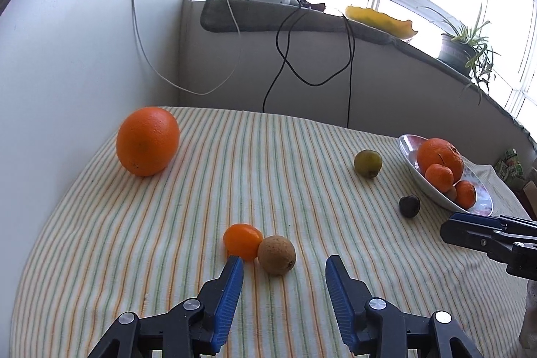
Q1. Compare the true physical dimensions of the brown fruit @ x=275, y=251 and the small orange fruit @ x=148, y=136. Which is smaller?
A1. the brown fruit

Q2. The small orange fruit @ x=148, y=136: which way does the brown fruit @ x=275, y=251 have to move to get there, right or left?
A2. left

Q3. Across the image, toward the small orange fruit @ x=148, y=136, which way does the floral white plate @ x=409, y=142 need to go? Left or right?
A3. left

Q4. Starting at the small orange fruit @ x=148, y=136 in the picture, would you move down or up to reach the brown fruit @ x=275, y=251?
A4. down

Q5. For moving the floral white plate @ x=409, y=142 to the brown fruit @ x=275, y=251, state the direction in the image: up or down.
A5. down

